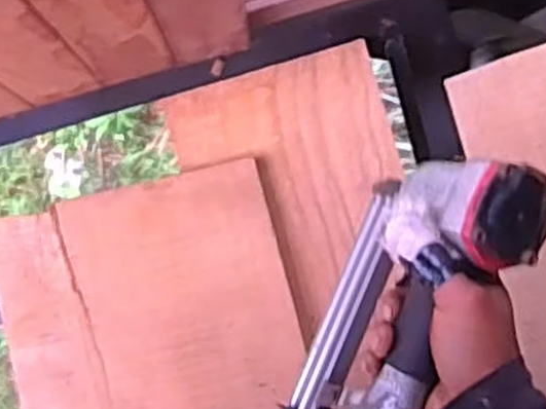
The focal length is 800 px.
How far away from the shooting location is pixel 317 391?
580 mm

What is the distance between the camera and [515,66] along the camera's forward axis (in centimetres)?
72.1

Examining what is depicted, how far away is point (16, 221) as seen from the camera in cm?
71.7

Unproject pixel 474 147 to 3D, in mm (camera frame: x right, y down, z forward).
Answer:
(176, -47, 725)

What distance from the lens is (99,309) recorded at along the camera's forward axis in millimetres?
704

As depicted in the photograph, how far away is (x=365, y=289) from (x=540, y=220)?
0.142 m

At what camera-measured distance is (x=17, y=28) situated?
20.71 inches

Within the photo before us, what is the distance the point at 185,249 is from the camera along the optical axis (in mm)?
710

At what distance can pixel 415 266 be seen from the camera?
47.9cm

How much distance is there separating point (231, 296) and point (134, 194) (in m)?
0.125

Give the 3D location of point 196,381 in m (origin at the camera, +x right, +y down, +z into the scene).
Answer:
(-0.069, 0.160, 0.698)

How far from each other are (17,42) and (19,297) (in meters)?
0.259

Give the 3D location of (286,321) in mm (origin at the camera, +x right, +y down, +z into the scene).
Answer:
(11, 106, 703)

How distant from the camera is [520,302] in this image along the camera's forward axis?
71.6cm

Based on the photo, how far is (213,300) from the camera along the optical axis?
0.705 metres

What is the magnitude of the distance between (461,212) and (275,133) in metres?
0.275
